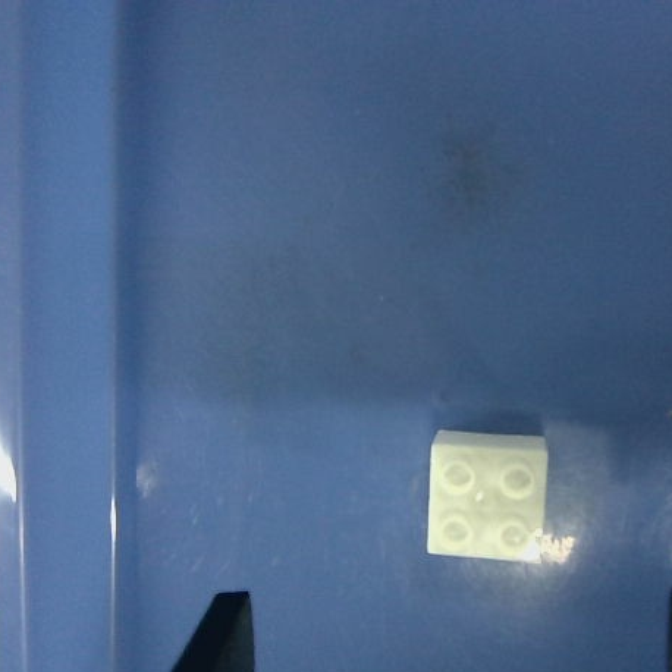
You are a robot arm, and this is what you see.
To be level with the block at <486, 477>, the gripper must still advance 35 mm.
